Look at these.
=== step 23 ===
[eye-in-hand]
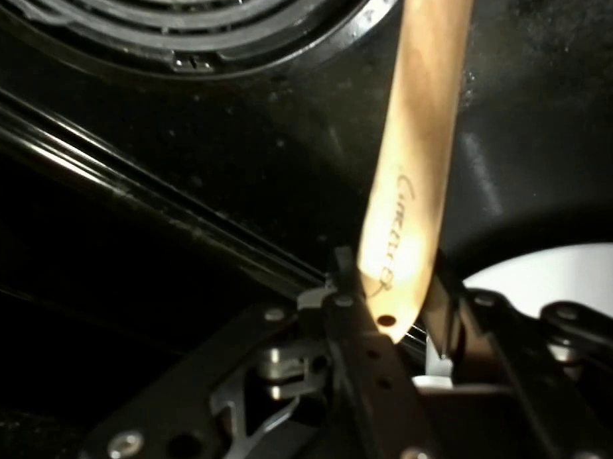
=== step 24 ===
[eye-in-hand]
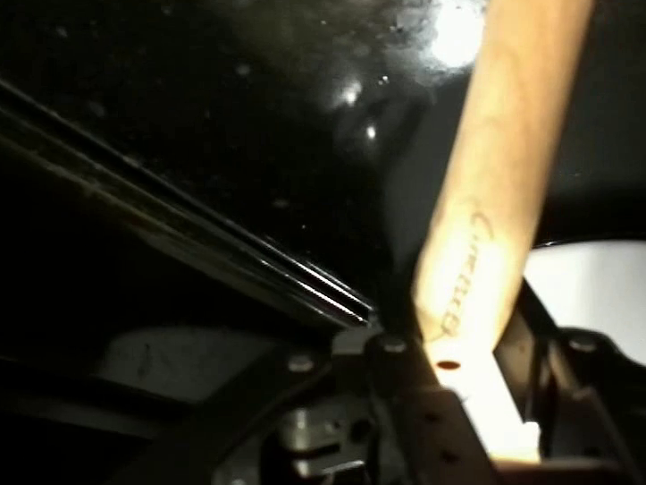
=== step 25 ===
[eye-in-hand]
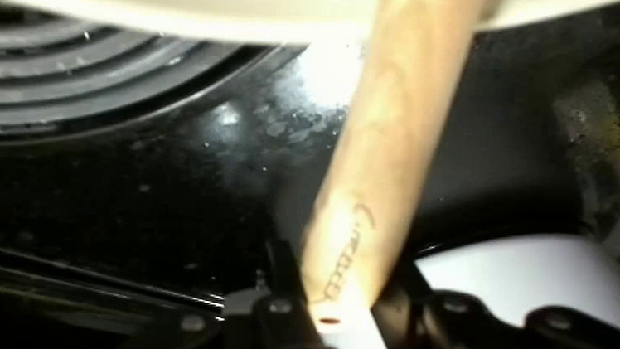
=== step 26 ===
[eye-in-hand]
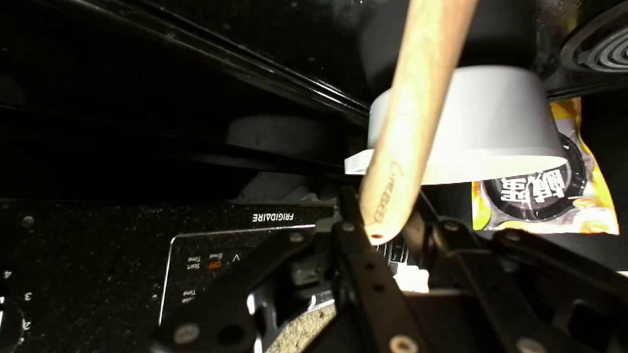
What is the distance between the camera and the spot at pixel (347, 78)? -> 45.0 cm.
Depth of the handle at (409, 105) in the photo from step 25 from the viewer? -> 13.5 cm.
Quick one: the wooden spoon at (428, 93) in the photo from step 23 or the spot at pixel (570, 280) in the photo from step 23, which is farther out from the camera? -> The spot at pixel (570, 280) in the photo from step 23.
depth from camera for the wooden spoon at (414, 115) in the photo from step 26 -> 13.7 cm.
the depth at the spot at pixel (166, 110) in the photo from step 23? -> 27.1 cm.
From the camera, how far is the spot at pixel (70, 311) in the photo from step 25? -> 31.5 cm.
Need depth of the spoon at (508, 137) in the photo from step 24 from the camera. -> 13.8 cm.
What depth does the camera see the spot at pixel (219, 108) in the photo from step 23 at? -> 27.0 cm.
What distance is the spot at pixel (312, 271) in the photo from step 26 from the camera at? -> 11.9 cm.
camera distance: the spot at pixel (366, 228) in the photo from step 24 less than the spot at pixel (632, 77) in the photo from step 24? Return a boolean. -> False
